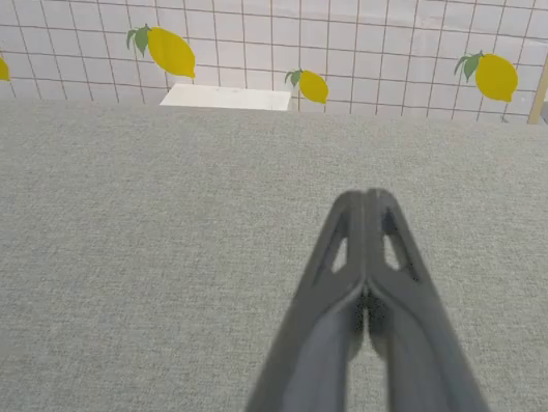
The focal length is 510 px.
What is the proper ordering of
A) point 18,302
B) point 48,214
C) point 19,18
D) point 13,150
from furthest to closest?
point 19,18, point 13,150, point 48,214, point 18,302

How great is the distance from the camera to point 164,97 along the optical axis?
927 millimetres

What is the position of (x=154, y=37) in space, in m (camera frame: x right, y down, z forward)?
(-0.196, -0.280, 0.862)

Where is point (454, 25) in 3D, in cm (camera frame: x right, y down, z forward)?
(28.5, -28.9, 77.1)

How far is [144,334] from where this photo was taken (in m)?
0.241

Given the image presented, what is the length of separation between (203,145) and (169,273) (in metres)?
0.130

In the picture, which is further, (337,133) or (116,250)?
(337,133)

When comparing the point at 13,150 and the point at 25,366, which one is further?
the point at 13,150

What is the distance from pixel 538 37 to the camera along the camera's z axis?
761 millimetres

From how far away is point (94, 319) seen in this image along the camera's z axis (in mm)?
249

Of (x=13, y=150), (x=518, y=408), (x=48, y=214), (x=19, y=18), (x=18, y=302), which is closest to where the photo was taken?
(x=518, y=408)

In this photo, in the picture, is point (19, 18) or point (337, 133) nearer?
point (337, 133)

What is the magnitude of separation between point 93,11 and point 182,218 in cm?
67.8

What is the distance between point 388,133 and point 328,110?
52.3cm

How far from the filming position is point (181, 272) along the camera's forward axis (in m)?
0.269

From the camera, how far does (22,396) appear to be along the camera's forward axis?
221 mm

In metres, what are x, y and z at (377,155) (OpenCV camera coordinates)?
(0.073, -0.036, 0.355)

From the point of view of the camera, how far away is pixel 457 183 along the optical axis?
328 millimetres

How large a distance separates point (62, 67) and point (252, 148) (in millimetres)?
683

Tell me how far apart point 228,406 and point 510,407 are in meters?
0.114

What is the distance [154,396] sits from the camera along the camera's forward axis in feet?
0.712

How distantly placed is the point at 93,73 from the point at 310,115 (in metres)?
0.630

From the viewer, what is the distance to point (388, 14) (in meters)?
0.778
